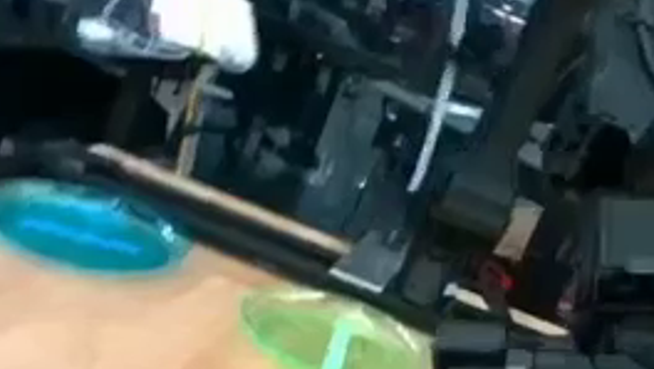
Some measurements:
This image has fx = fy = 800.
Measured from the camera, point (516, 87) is 660 millimetres away.
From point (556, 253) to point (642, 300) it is 738 millimetres.
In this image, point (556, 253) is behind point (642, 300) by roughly 717 millimetres.
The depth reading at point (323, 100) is 3587 millimetres.
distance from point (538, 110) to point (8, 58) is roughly 2105 millimetres
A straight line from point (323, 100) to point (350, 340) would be 2979 millimetres long.
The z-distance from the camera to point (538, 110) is 657 millimetres.
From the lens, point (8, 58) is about 2478 millimetres away.
